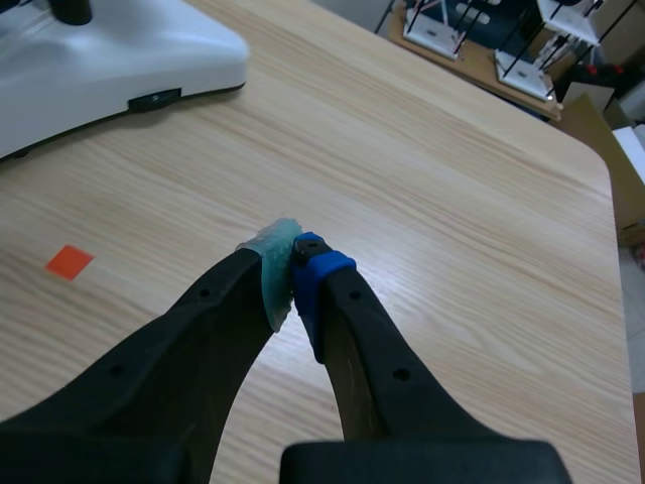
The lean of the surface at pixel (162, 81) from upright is 6°.
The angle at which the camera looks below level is 57°.
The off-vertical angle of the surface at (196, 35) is 74°.
